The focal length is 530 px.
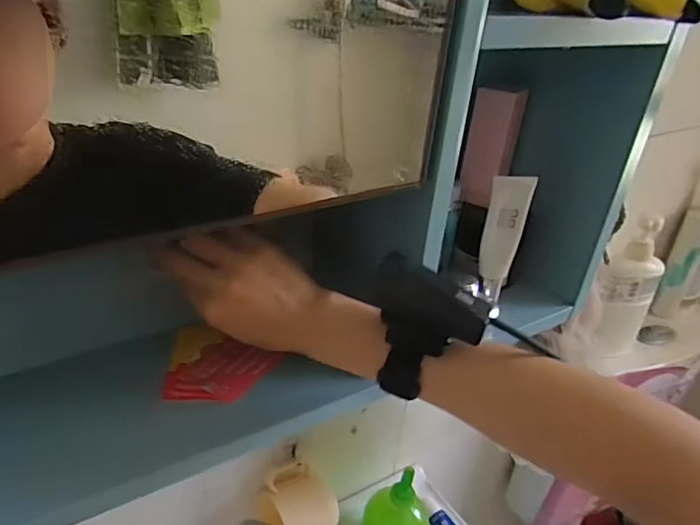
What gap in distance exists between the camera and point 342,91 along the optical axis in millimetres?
1577

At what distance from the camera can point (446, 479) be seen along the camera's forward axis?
1118 millimetres

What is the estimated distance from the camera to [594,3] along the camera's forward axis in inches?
14.16

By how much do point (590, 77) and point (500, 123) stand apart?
80mm

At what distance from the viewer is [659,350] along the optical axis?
0.919m

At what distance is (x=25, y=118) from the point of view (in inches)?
20.34

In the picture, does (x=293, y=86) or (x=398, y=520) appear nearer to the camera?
(x=398, y=520)

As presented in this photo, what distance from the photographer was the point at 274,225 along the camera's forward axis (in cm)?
43.7

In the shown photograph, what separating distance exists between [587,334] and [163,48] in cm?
108.5

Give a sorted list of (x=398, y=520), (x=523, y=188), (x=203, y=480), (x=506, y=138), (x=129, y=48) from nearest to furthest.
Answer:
1. (x=523, y=188)
2. (x=506, y=138)
3. (x=203, y=480)
4. (x=398, y=520)
5. (x=129, y=48)

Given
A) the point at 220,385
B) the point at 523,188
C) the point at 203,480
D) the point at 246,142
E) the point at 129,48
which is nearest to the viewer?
the point at 220,385

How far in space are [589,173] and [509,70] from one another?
12.5cm

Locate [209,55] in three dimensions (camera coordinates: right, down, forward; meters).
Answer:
(-0.348, -0.507, 1.271)

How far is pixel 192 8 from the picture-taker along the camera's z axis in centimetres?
118.8

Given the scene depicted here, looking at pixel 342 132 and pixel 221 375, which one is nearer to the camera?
pixel 221 375

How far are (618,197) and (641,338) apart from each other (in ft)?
1.959

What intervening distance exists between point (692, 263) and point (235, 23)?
1226 millimetres

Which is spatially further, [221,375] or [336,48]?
[336,48]

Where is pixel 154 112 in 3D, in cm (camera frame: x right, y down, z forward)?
(-49.0, -37.6, 127.9)

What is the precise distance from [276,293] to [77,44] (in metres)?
1.041

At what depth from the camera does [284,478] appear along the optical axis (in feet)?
2.119

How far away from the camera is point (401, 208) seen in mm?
367

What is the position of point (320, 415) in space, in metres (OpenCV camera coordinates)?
(-0.025, 0.119, 0.414)
